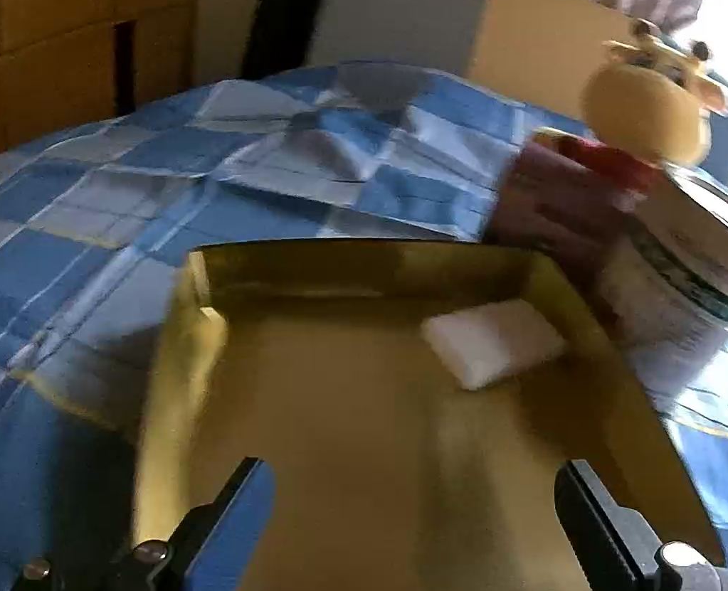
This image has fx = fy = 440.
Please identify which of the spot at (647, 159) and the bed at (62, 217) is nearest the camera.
Between the spot at (647, 159) and the bed at (62, 217), the lens is nearest to the spot at (647, 159).
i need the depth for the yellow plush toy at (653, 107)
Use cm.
The yellow plush toy at (653, 107) lies at roughly 25.0 centimetres from the camera.
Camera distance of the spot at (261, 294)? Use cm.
The estimated depth of the spot at (261, 294) from the camera is 32.0 centimetres.
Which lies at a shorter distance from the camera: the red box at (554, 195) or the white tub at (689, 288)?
Between the red box at (554, 195) and the white tub at (689, 288), the one closer to the camera is the white tub.
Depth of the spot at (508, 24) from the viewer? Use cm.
The spot at (508, 24) is at a depth of 81.2 centimetres.
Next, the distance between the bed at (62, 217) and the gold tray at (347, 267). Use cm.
The real-world distance between the bed at (62, 217) and the gold tray at (347, 267) is approximately 33.7 centimetres.
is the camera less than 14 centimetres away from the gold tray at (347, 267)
no
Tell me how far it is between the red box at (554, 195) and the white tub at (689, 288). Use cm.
From the red box at (554, 195) to the white tub at (689, 288) it is 12.5 centimetres.
